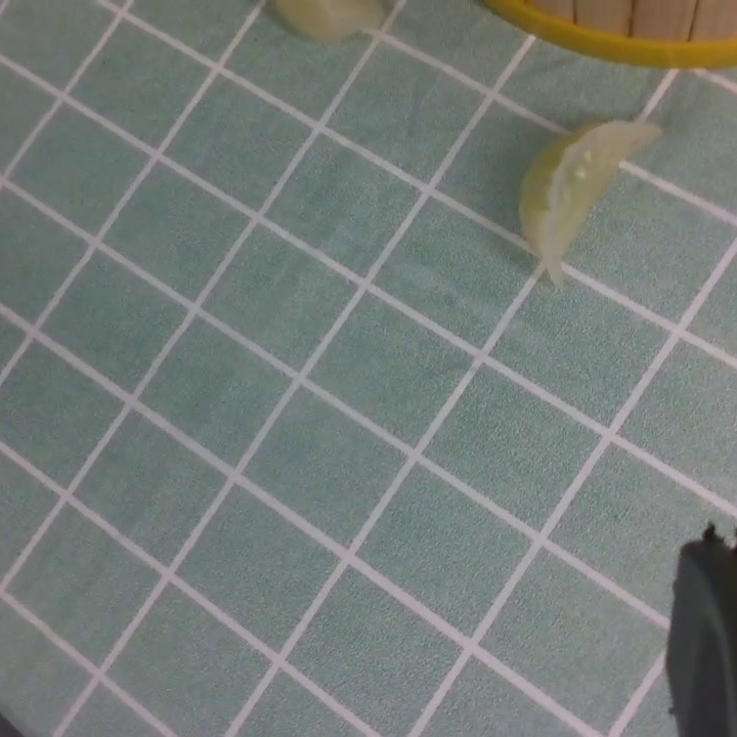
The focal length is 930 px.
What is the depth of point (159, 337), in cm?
33.5
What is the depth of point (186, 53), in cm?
35.6
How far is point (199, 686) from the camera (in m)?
0.31
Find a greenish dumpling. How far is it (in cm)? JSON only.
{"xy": [567, 189], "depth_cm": 28.7}
